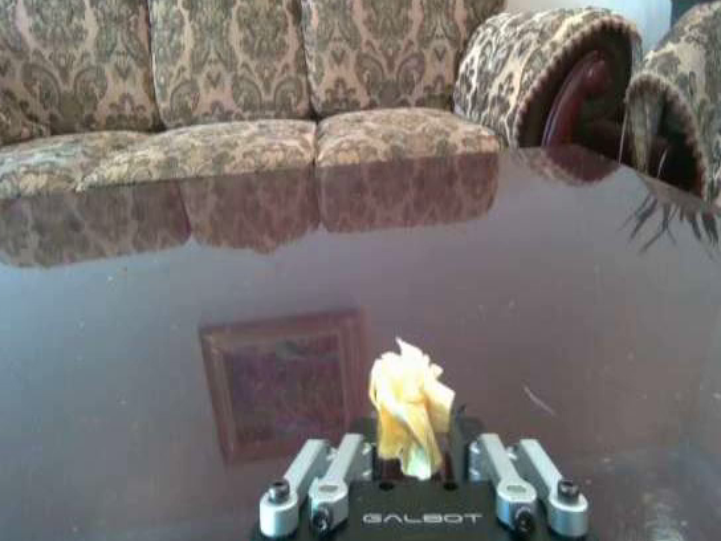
lens-to-point [496, 389] distance: 10.9 inches
point [546, 97] z distance from camera: 43.2 inches
camera-to-point [521, 212] distance: 21.0 inches
point [387, 149] distance to camera: 44.1 inches
